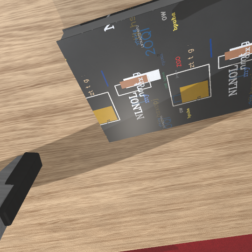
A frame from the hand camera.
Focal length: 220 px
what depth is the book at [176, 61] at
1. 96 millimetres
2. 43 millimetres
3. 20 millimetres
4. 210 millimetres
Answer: 4
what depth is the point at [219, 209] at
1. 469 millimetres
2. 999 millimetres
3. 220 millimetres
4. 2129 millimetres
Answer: 1
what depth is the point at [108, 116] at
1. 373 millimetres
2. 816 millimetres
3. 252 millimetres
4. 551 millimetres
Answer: 3
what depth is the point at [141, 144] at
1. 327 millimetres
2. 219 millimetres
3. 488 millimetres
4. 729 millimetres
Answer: 1
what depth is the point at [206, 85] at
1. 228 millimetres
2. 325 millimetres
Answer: 1
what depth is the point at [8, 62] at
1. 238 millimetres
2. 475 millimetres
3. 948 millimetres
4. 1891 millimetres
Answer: 1
